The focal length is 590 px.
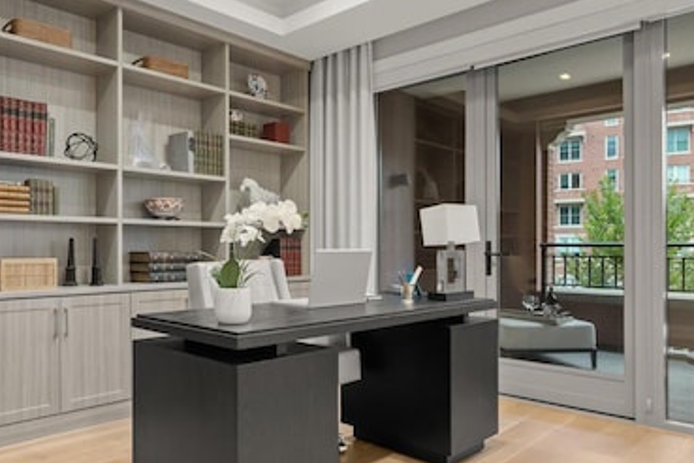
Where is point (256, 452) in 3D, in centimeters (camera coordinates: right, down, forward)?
(-30, 71, 189)

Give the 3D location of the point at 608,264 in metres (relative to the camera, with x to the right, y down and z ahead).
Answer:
(1.58, 0.20, 3.87)

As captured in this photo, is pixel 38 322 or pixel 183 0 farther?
pixel 183 0

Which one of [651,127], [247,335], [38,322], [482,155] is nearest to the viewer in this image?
[247,335]

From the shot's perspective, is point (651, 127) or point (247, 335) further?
point (651, 127)

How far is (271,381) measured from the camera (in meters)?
1.95

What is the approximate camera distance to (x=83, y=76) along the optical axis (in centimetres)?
382

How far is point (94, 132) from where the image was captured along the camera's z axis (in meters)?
3.85

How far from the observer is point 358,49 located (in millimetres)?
4851

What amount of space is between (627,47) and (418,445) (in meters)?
2.63

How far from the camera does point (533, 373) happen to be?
4134 mm

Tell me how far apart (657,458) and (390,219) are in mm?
2500

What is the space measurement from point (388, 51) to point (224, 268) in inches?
124

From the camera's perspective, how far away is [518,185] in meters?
4.23

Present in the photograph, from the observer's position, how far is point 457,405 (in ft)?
9.47

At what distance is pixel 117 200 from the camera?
3.68 metres

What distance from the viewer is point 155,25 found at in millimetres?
3995

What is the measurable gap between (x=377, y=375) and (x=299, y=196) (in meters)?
2.31

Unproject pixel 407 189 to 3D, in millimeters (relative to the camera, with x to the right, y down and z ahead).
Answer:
(463, -339, 4869)

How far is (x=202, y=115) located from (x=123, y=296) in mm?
1731

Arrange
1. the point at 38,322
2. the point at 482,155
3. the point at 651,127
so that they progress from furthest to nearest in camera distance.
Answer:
the point at 482,155, the point at 651,127, the point at 38,322

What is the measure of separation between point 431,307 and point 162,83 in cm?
255

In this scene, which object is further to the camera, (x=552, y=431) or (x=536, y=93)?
(x=536, y=93)
